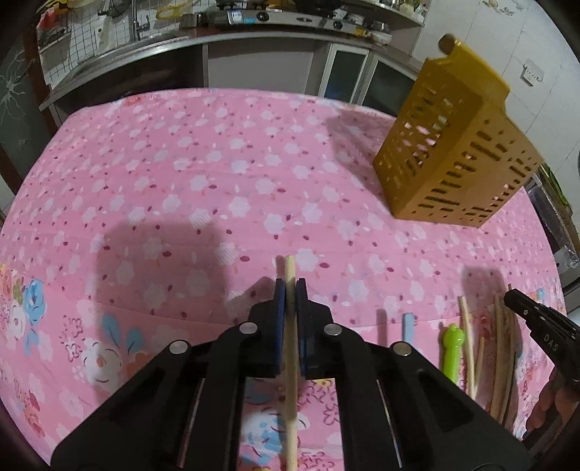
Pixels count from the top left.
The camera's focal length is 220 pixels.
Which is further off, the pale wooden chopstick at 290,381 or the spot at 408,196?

The spot at 408,196 is the more distant one.

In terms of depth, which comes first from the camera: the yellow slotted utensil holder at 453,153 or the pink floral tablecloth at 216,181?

Closer: the yellow slotted utensil holder

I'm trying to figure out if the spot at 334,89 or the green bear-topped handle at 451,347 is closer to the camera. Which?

That's the green bear-topped handle at 451,347.

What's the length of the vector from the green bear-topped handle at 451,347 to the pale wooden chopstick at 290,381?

I get 4.8 inches.

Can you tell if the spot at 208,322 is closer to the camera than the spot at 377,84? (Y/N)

Y.

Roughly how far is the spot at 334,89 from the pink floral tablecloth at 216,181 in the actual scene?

Around 47.2 inches.

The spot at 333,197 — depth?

That's 7.0 inches.

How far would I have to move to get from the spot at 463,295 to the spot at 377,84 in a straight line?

50.6 inches or so.

